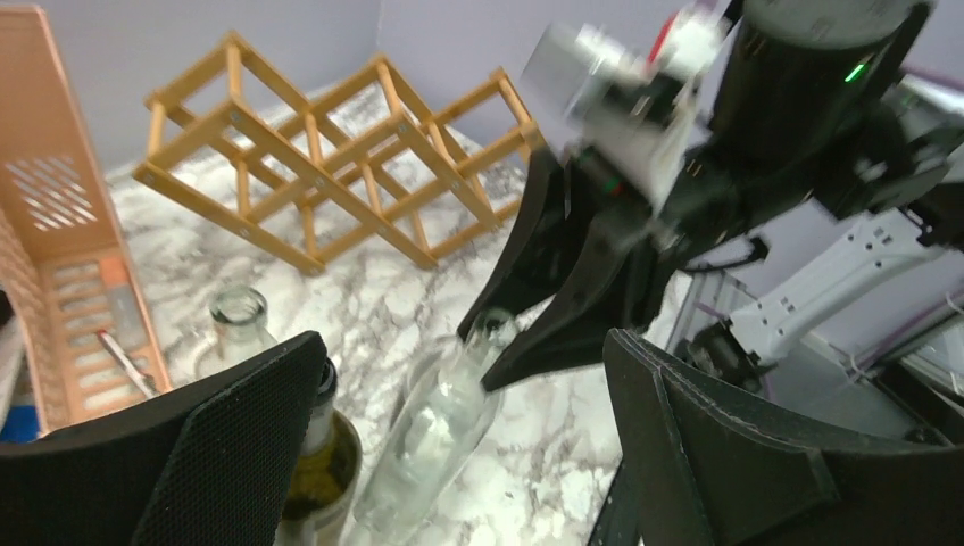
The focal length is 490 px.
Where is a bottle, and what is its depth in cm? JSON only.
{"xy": [450, 408], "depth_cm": 27.9}
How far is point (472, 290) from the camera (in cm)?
68.9
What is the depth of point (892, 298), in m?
0.750
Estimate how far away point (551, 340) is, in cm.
25.1
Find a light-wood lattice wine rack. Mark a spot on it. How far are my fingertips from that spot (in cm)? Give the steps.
Where the fingertips would meet: at (462, 341), depth ≈ 14.9 cm
Light-wood lattice wine rack: at (413, 131), depth ≈ 49.9 cm
Forward = object depth - fingertip depth = 49.9 - 14.9 = 35.0 cm
Right of the fingertips ≈ -6.7 cm
Down from the fingertips ≈ -16.9 cm
Distance = sqrt(forward^2 + right^2 + down^2) = sqrt(35.0^2 + (-6.7)^2 + (-16.9)^2) = 39.4 cm
